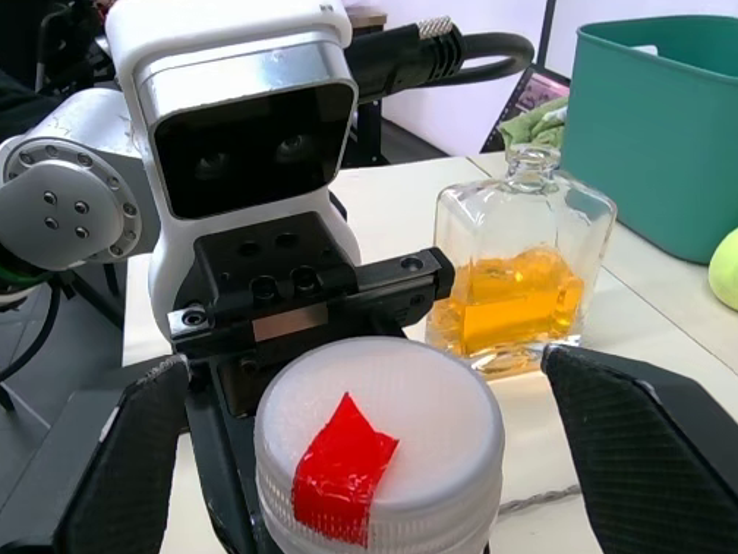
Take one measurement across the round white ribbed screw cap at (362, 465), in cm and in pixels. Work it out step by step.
Physical size ≈ 3.5 cm
Edges: (256, 465), (501, 465)
Apparent size = 501 - 256 = 245 px
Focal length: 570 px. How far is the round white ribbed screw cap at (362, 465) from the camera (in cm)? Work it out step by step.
Distance = focal length * physical size / apparent size = 570 * 3.5 / 245 = 8.1 cm
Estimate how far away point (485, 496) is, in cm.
7.9
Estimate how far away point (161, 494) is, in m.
0.09
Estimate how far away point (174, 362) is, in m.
0.10
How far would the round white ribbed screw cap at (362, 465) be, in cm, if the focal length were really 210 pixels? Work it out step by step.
Distance = focal length * physical size / apparent size = 210 * 3.5 / 245 = 3.0 cm
